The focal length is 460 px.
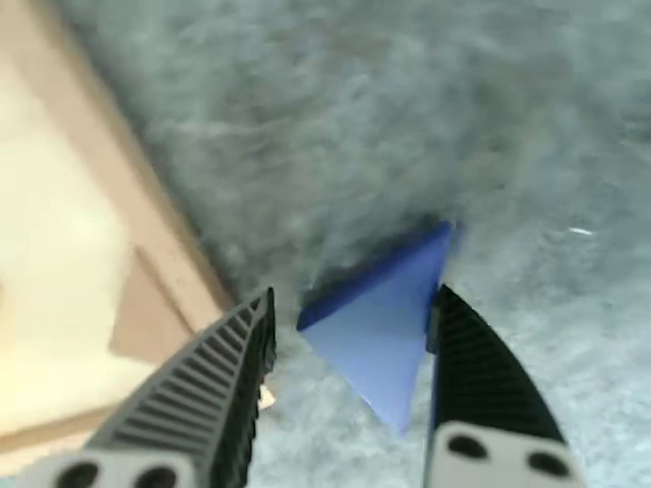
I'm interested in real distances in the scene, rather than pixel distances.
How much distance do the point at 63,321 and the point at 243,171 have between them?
0.07 m

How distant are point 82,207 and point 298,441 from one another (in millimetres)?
93

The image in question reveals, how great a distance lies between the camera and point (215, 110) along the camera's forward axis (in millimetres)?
103

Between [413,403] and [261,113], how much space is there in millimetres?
93

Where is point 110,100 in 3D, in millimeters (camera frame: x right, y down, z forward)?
(-45, -30, 102)

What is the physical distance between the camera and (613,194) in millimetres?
108

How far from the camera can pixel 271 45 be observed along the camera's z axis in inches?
3.84

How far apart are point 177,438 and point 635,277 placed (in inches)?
4.42

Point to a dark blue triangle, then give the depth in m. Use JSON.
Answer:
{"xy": [381, 324], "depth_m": 0.117}

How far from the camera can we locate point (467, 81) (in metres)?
0.10

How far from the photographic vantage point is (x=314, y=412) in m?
0.14

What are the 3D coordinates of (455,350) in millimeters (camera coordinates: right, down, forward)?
(29, 23, 98)

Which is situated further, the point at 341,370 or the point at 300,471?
the point at 300,471

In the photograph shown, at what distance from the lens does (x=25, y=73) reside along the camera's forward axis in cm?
9.6

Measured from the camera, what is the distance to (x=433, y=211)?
112 mm

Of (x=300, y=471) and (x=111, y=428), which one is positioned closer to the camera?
(x=111, y=428)

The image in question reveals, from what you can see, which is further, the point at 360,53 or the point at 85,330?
the point at 85,330

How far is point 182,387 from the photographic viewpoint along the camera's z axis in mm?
88
